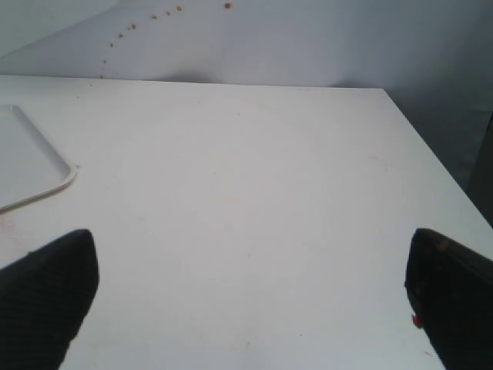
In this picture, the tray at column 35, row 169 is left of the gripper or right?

With respect to the fingers, the tray at column 35, row 169 is located on the left.

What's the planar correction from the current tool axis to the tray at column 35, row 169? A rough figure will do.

Aligning the claw with the tray at column 35, row 169 in the gripper's own frame takes 25cm left and 8cm down.

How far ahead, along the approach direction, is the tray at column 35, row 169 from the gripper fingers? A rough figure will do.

The forward offset of the tray at column 35, row 169 from the gripper's fingertips along the gripper's pointing direction is 32cm.

